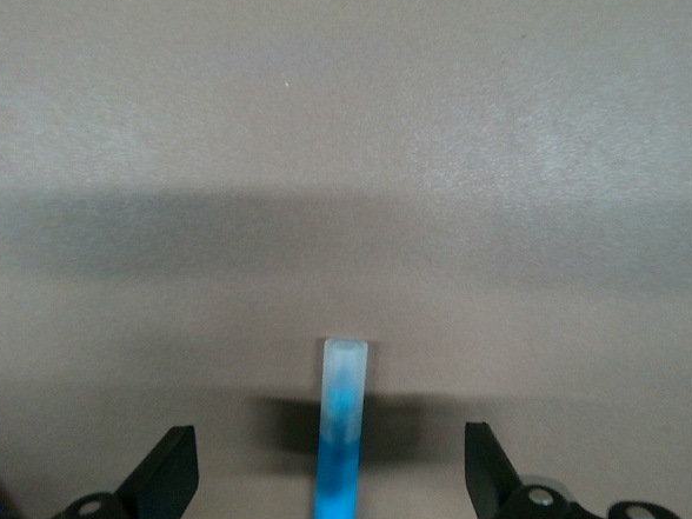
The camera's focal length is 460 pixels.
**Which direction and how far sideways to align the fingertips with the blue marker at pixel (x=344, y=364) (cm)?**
Right 0.5 cm.

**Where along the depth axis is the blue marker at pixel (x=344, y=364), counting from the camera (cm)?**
~16.0 cm.

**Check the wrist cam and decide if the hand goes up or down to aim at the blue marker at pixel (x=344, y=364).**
Up.

